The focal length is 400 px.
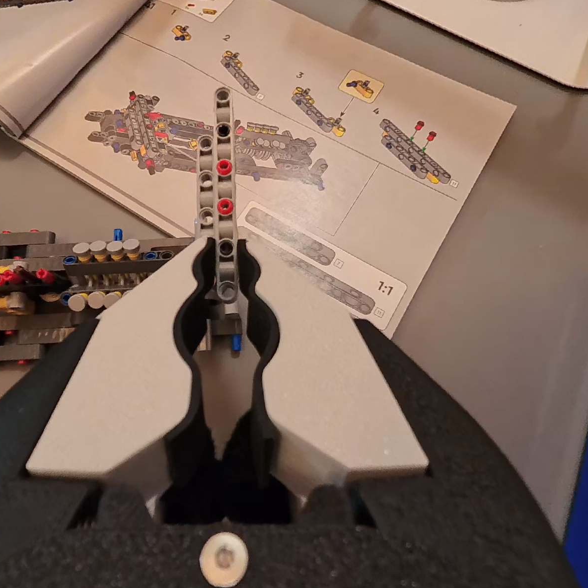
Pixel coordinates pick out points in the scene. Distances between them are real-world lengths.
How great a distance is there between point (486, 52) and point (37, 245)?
1.055 ft

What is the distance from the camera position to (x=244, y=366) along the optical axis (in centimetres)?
20.9

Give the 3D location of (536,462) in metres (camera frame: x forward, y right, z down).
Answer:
(0.215, 0.112, 0.080)

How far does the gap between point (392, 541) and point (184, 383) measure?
0.139ft

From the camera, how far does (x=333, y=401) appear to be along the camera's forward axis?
0.255ft

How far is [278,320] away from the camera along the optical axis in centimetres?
9.6

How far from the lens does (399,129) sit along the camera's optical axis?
265mm

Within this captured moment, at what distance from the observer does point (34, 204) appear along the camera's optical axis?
0.221 metres

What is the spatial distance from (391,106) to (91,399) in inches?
10.43

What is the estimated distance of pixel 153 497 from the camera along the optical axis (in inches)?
2.82

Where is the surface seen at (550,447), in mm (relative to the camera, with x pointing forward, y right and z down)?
(218, 120, 73)

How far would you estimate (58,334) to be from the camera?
7.60 inches

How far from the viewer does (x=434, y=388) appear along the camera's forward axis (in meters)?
0.083

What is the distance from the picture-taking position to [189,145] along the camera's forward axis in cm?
24.3

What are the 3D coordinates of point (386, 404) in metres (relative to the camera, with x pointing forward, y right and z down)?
(0.078, 0.016, 0.020)
